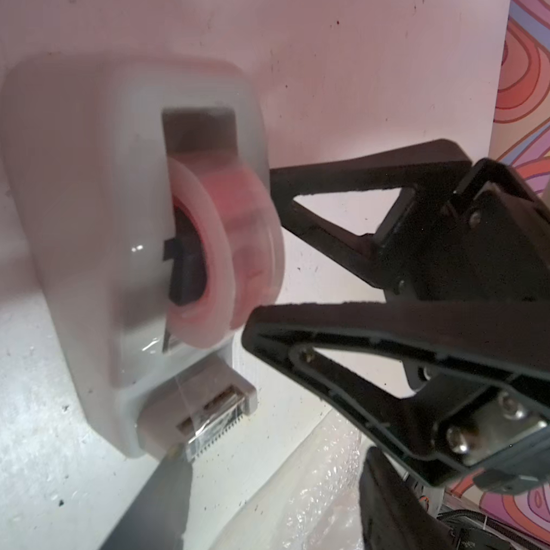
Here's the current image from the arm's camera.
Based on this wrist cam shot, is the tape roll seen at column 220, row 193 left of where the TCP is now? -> Yes
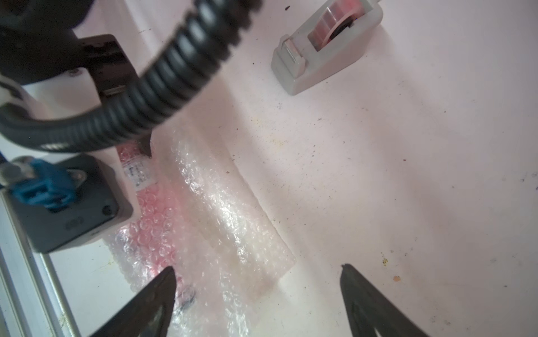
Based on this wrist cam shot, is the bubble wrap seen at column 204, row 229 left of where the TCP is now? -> Yes
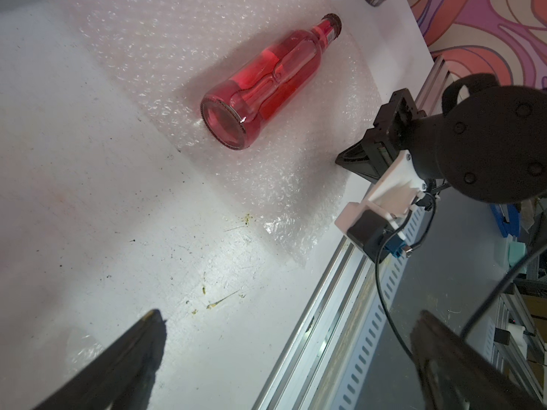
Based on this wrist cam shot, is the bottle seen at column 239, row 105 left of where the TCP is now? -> Yes
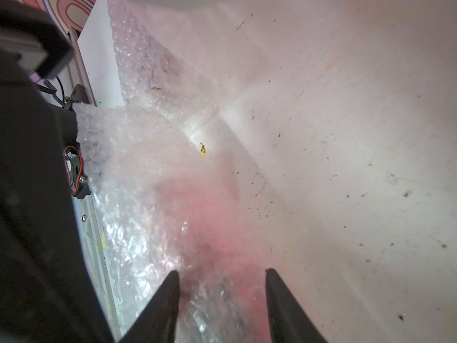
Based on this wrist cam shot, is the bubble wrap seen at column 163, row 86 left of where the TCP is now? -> Yes
